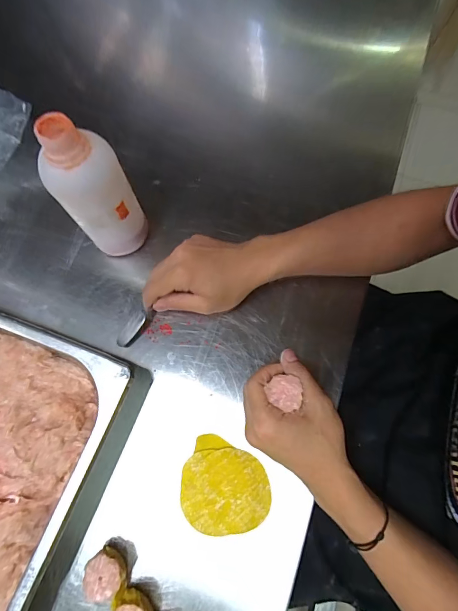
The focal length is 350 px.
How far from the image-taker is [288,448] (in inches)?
12.58

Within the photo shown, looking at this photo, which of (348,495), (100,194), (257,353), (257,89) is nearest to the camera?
(348,495)

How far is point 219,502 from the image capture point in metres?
0.365

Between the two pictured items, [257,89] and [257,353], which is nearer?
[257,353]

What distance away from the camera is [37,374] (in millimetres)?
354

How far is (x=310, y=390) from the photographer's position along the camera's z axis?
34.2cm

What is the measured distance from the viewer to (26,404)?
0.355 meters

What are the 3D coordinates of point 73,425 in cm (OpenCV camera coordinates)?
(-15.6, 12.0, 34.8)

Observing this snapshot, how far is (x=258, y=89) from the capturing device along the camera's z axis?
8.074 ft

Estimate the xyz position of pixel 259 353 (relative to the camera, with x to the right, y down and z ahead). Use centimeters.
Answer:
(3.6, 5.7, 41.2)

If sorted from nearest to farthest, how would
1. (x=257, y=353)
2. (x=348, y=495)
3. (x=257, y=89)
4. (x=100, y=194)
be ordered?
(x=348, y=495)
(x=100, y=194)
(x=257, y=353)
(x=257, y=89)

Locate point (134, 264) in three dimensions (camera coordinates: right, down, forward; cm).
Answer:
(-12.0, -5.2, 44.4)

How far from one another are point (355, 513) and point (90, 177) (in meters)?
0.402

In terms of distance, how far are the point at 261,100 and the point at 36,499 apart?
2.841 meters

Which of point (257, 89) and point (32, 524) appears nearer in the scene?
point (32, 524)

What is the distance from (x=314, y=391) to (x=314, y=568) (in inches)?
9.55

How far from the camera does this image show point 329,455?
324mm

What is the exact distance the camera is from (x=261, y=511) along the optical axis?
36.4cm

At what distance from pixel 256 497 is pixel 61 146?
0.382 metres

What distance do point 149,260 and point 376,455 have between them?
0.364 meters

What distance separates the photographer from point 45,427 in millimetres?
348

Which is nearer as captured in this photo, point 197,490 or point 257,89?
point 197,490

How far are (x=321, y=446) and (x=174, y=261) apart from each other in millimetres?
232
